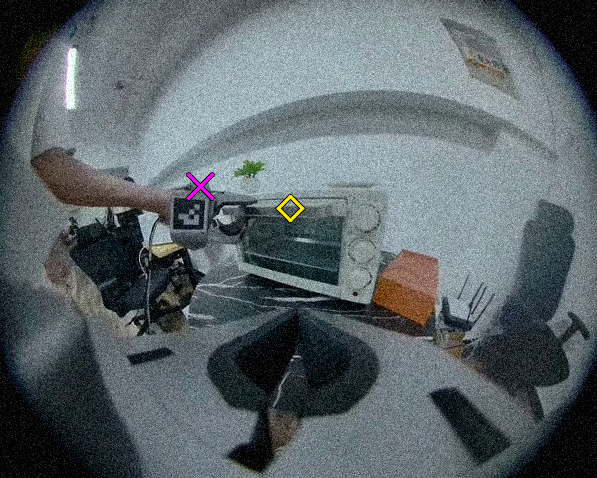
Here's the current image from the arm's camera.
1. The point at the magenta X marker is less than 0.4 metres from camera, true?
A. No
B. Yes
B.
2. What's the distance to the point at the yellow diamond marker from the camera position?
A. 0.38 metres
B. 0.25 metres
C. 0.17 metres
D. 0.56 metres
B.
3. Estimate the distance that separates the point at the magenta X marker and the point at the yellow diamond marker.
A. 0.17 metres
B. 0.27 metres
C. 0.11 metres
A.
